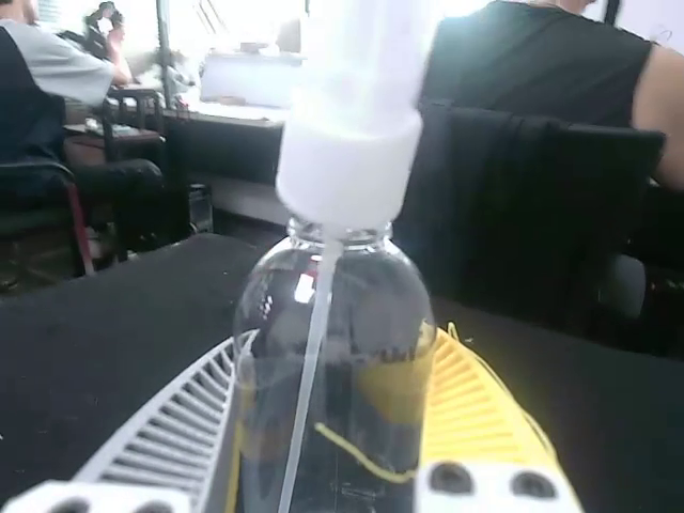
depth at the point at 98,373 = 0.304 meters
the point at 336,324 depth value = 0.085 meters
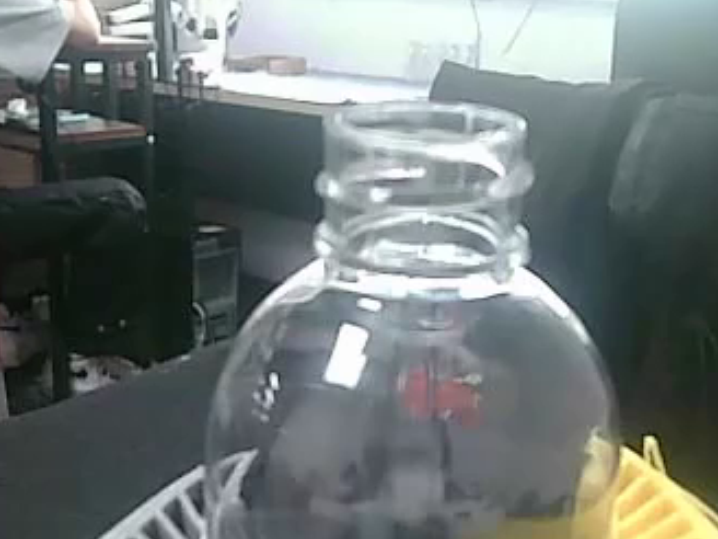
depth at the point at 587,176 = 0.614 meters
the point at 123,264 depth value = 1.724 meters
